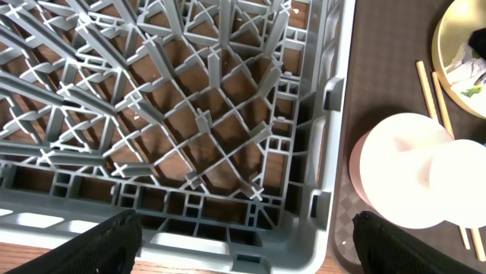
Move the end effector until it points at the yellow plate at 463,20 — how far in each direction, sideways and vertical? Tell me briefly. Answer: Correction is 28.6 cm to the right and 6.8 cm up.
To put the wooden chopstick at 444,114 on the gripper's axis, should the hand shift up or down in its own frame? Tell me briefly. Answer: It's down.
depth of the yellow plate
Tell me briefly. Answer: It's about 32.0 cm away.
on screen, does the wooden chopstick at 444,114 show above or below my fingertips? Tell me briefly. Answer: In the photo, the wooden chopstick at 444,114 is above the fingertips.
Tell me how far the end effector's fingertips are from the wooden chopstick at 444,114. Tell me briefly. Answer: The fingertips are 34.2 cm from the wooden chopstick at 444,114.
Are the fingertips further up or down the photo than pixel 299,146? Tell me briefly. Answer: The fingertips are further down in the photo.
